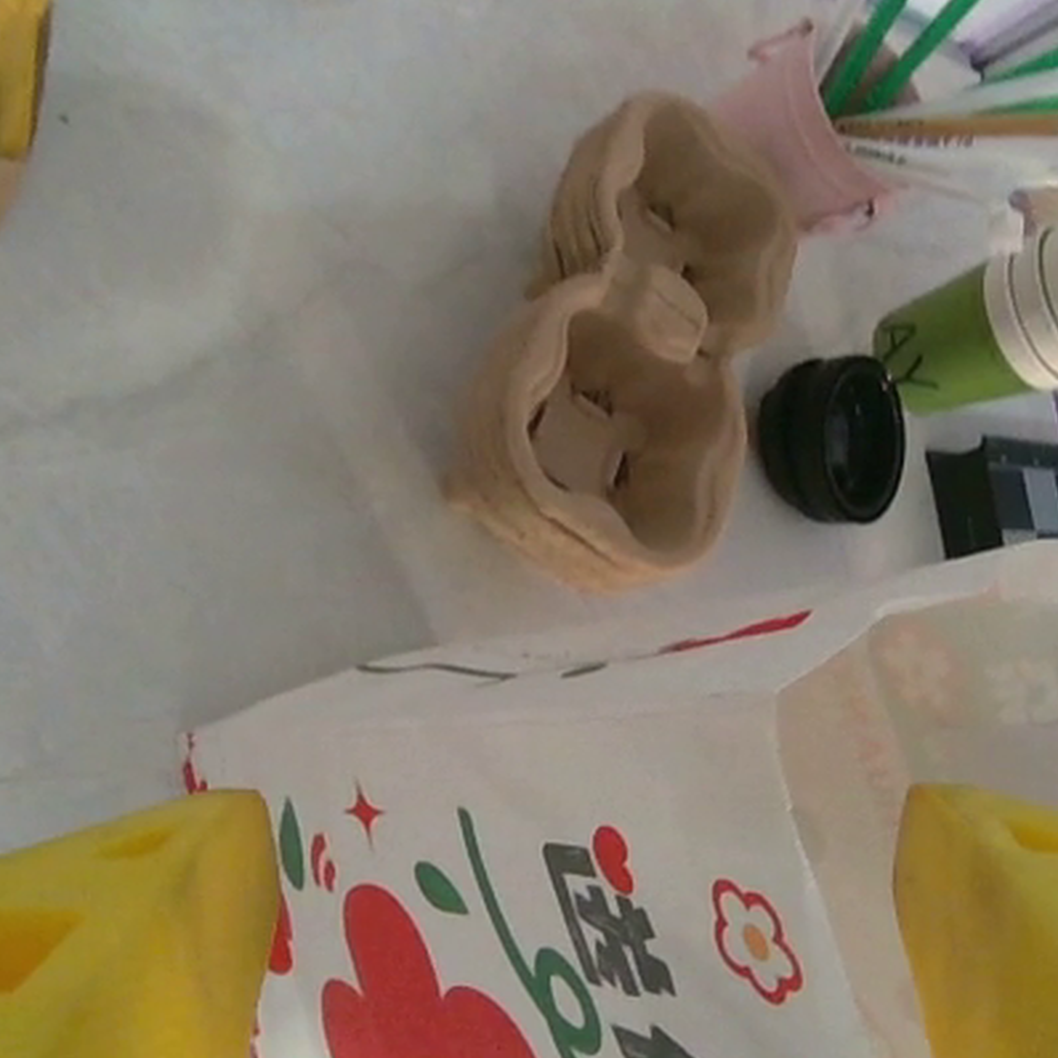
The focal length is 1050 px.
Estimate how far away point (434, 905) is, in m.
0.223
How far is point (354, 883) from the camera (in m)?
0.250
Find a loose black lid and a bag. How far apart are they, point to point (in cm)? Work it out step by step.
Loose black lid: pixel (833, 437), depth ~ 56.3 cm
Bag: pixel (615, 873), depth ~ 17.3 cm
Gap in the image plane ~ 15.3 cm
Depth gap = 56.3 - 17.3 = 39.0 cm
Straight-line distance = sqrt(gap in the image plane**2 + depth gap**2) = sqrt(15.3**2 + 39.0**2) = 41.9 cm
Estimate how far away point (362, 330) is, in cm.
42.8
